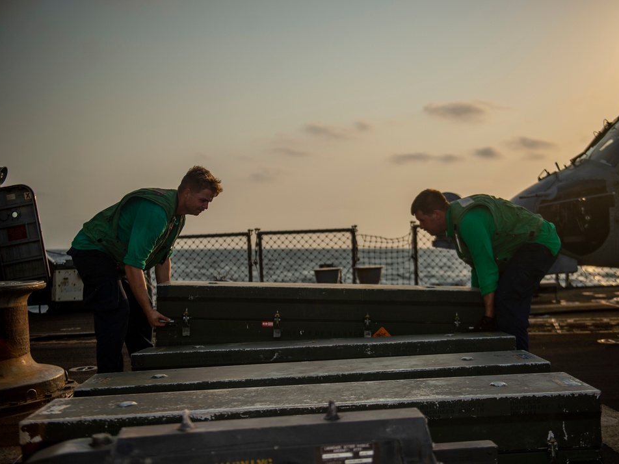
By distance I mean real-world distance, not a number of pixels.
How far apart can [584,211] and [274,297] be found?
649cm

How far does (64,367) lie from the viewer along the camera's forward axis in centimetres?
692

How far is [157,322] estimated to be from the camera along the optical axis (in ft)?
13.2

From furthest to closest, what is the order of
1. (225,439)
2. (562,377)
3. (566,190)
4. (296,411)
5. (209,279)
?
(209,279)
(566,190)
(562,377)
(296,411)
(225,439)

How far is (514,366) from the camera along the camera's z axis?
308cm

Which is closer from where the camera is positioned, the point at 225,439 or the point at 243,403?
the point at 225,439

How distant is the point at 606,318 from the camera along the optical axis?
9.44 m

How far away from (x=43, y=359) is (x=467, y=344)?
19.5ft

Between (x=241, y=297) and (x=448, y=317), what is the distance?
1.60 metres

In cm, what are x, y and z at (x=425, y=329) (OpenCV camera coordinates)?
(89, 75, 437)

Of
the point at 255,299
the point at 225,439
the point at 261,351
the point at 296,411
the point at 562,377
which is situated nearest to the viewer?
the point at 225,439

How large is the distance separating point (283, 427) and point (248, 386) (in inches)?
45.3

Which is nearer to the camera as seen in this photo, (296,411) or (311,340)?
(296,411)

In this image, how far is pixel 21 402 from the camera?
526 centimetres

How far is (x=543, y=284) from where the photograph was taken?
12.4 meters

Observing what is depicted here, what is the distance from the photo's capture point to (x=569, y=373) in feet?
19.4

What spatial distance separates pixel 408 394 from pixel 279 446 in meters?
0.92

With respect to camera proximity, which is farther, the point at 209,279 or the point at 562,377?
the point at 209,279

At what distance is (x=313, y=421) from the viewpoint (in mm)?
1831

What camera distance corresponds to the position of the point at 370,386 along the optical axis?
2.66 m

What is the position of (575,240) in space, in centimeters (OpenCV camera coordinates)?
(418, 13, 893)

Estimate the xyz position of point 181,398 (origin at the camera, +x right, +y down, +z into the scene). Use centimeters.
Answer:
(-57, 75, 258)

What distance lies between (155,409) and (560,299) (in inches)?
441
